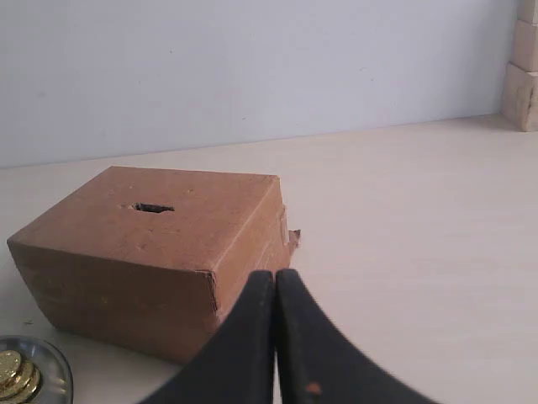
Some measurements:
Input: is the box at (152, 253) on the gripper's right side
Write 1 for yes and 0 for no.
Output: 0
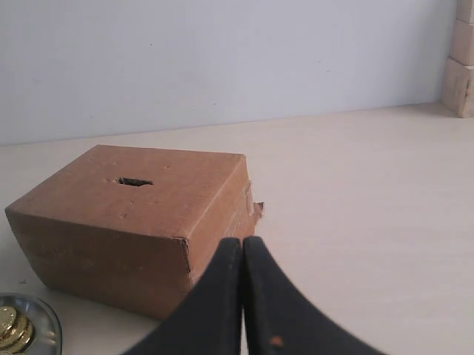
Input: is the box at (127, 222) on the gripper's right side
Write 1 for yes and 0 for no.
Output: 0
